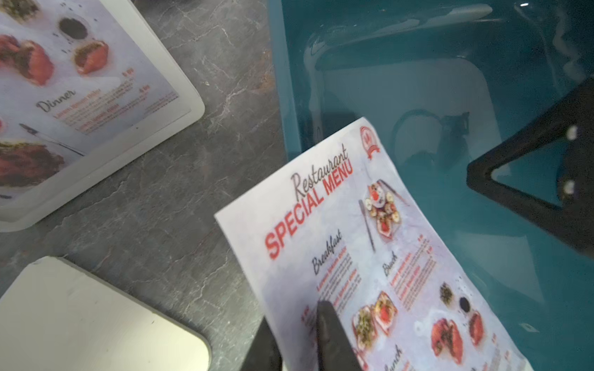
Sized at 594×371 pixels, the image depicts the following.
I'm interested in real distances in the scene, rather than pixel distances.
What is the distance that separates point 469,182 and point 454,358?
94mm

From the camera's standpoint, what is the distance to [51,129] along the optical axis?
0.139 m

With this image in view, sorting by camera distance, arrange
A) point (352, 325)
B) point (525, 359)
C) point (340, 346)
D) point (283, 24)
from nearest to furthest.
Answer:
point (340, 346) → point (352, 325) → point (283, 24) → point (525, 359)

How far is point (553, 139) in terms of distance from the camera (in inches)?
4.09

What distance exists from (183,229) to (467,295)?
8.00 inches

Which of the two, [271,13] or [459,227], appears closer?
[271,13]

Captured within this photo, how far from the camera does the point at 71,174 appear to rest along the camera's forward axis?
0.547 ft

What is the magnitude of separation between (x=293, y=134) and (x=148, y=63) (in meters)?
0.101

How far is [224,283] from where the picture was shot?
17.9 cm

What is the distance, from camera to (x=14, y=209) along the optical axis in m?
0.164

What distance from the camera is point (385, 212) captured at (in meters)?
0.142

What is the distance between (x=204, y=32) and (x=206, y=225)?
0.153 m

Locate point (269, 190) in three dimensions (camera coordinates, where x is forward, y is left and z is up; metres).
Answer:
(0.086, 0.010, -0.002)

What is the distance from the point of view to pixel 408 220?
6.05 inches

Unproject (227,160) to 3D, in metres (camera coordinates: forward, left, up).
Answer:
(0.189, 0.055, 0.019)

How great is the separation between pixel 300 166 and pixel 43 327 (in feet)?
0.733

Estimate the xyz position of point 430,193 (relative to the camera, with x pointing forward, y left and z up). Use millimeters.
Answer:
(184, -103, -6)

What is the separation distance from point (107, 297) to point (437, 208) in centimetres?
25.0

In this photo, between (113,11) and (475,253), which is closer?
(113,11)

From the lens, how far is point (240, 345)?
0.572ft

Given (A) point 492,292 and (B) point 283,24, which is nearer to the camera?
(B) point 283,24

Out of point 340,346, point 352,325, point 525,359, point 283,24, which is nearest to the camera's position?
point 340,346

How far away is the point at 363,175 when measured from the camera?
13.7cm
